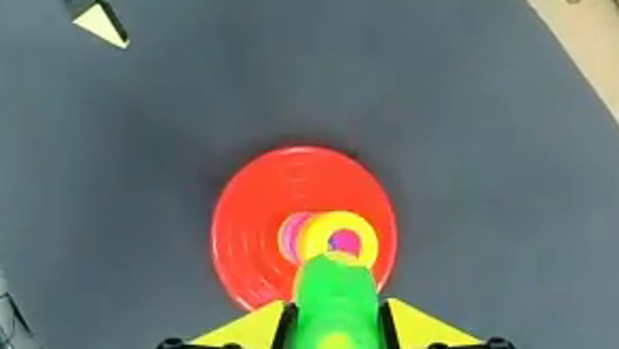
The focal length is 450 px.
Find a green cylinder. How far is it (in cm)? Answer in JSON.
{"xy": [334, 337], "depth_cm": 11.2}
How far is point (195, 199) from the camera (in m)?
0.40
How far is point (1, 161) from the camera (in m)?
0.37
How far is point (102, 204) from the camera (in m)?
0.38
